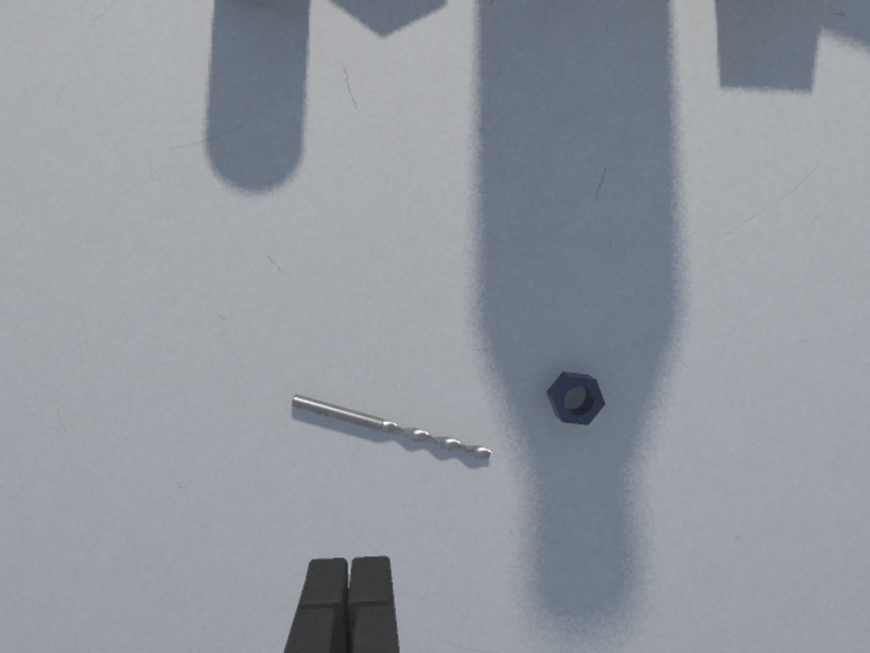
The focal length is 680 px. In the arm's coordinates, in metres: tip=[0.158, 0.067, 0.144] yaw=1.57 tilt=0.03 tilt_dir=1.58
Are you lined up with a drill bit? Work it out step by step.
Drill bit: pixel (384, 425)
Spot straight below the gripper: (355, 453)
Gap right in the image ≈ 0.011 m
Gap up in the image ≈ 0.011 m
Image right, in the arm's axes = (cos(yaw), sin(yaw)) = (cos(1.57), sin(1.57)) = (0.001, 1.000)
Image up, in the arm's axes = (-sin(yaw), cos(yaw)) = (-1.000, 0.001)
Move = gap right · image right + gap up · image up = 0.011 · (0.001, 1.000) + 0.011 · (-1.000, 0.001) = (-0.011, 0.011) m
Target = tip + move = (0.158, 0.067) + (-0.011, 0.011) = (0.147, 0.078) m
Length of the move = √((-0.011)² + 0.011²) = 0.016 m
Lined up (within 0.02 m)? 0.016 < 0.02, so yes
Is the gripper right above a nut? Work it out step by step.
Nut: pixel (589, 403)
Spot straight below the gripper: (355, 453)
Gap right in the image ≈ 0.082 m
Gap up in the image ≈ 0.015 m
Image right, in the arm's axes = (cos(yaw), sin(yaw)) = (cos(1.57), sin(1.57)) = (0.001, 1.000)
Image up, in the arm's axes = (-sin(yaw), cos(yaw)) = (-1.000, 0.001)
Move = gap right · image right + gap up · image up = 0.082 · (0.001, 1.000) + 0.015 · (-1.000, 0.001) = (-0.015, 0.082) m
Target = tip + move = (0.158, 0.067) + (-0.015, 0.082) = (0.143, 0.149) m
Length of the move = √((-0.015)² + 0.082²) = 0.083 m
Lined up (within 0.02 m)? 0.083 ≥ 0.02, so no
